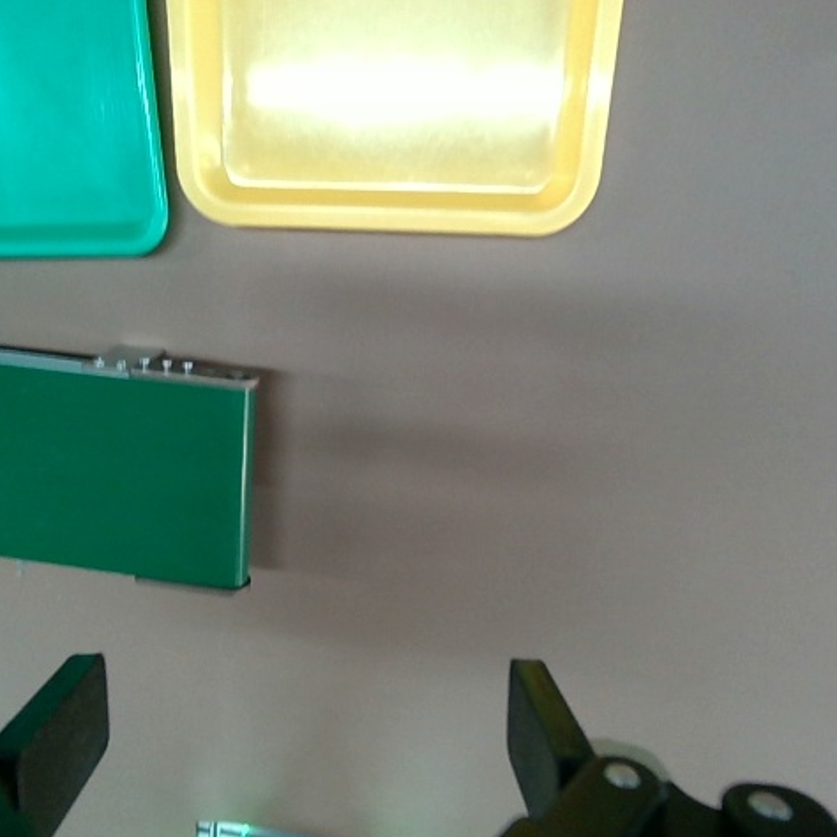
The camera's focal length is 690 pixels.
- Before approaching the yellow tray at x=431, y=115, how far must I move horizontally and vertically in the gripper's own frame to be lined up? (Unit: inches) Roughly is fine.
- 2 inches right and 9 inches up
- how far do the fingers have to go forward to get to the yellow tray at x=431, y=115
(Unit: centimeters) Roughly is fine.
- 30 centimeters
